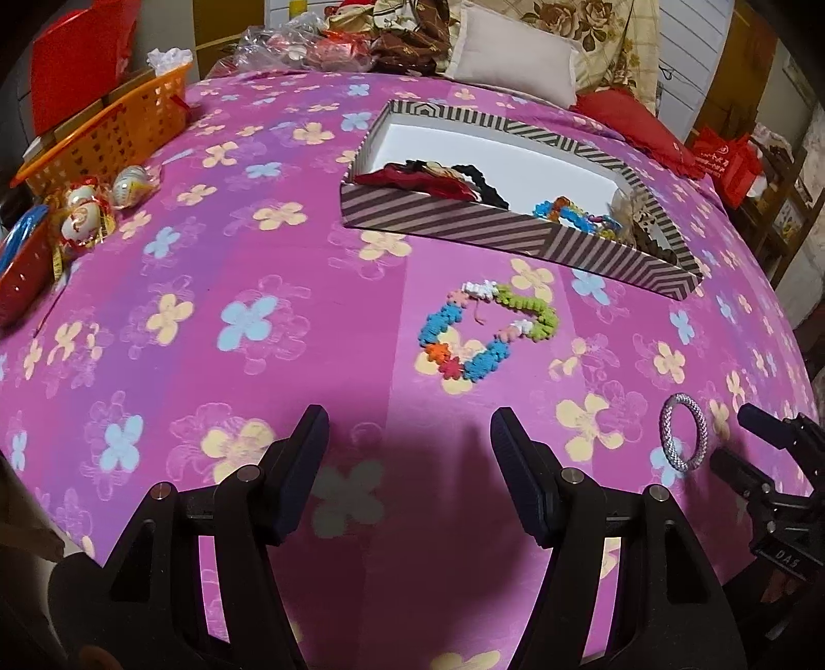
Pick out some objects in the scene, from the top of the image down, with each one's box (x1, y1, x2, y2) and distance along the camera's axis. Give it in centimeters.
striped cardboard box: [341, 100, 703, 300], 20.1 cm
black hair tie: [452, 165, 509, 210], 24.3 cm
colorful beaded necklace: [418, 280, 558, 382], 18.5 cm

